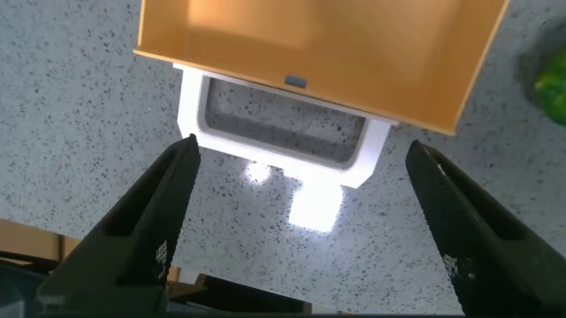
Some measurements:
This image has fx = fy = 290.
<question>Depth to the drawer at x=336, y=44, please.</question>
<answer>Somewhere near 215 millimetres.</answer>
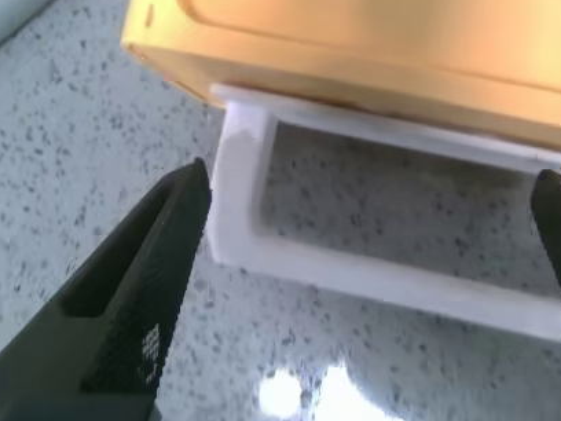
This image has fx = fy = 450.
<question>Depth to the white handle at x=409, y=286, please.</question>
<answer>Somewhere near 139 millimetres.</answer>
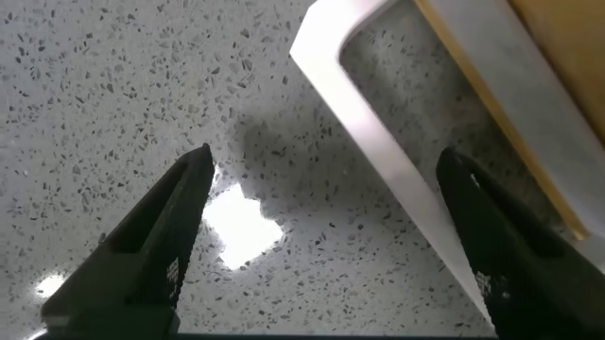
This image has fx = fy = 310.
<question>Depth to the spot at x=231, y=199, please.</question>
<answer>Somewhere near 158 millimetres.</answer>
